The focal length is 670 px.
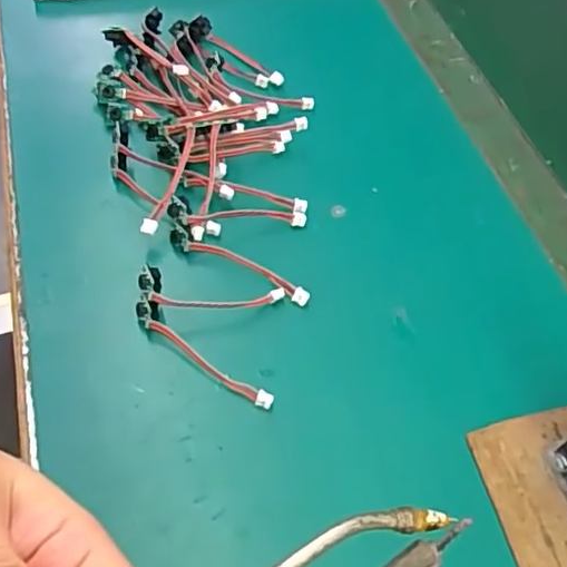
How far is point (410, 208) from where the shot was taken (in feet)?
1.386

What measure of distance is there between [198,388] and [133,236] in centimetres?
10.6

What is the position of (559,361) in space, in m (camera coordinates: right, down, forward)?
(0.152, 0.041, 0.371)

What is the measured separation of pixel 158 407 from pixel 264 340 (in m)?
0.066

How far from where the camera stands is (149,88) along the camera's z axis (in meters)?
0.444

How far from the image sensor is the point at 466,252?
1.332 feet

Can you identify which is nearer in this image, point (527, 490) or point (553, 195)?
point (527, 490)

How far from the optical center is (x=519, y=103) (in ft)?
1.724

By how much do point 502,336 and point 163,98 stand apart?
0.262 metres

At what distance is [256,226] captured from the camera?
40.3 cm

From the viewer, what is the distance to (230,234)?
0.399 metres

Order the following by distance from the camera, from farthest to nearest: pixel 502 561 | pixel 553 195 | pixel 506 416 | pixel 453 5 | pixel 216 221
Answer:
1. pixel 453 5
2. pixel 553 195
3. pixel 216 221
4. pixel 506 416
5. pixel 502 561

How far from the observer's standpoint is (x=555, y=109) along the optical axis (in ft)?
1.677

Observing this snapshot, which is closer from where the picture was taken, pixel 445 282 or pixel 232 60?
pixel 445 282

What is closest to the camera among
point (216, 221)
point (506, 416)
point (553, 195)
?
point (506, 416)

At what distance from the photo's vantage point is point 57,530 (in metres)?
0.207

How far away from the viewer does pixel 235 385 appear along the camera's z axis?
13.52 inches

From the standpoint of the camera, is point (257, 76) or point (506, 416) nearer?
point (506, 416)

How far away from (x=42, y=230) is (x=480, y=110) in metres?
0.314

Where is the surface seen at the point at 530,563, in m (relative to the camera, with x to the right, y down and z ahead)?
(0.112, 0.124, 0.318)

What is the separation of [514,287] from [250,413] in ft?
0.571

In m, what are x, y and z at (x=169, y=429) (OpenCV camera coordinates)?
(-0.054, 0.068, 0.334)

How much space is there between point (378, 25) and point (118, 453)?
1.212ft
